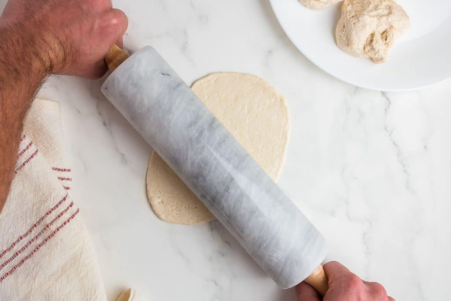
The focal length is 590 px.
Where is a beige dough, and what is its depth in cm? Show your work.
Pixel: (242, 123)
Edges: (158, 216), (272, 87)
Size in the image = √((272 - 158)² + (216 - 87)²) = 172 px
Physical size ≈ 17.7 cm
Depth = focal length · physical size / size in the image = 590 · 17.7 / 172 = 60.7 cm
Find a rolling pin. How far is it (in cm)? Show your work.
Pixel: (215, 168)
Edges: (110, 49), (327, 288)
Size in the image = √((327 - 110)² + (288 - 49)²) = 323 px
Physical size ≈ 30.1 cm
Depth = focal length · physical size / size in the image = 590 · 30.1 / 323 = 55.0 cm
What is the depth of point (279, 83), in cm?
62.0
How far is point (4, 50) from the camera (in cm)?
51.7
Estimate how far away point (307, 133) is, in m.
0.616
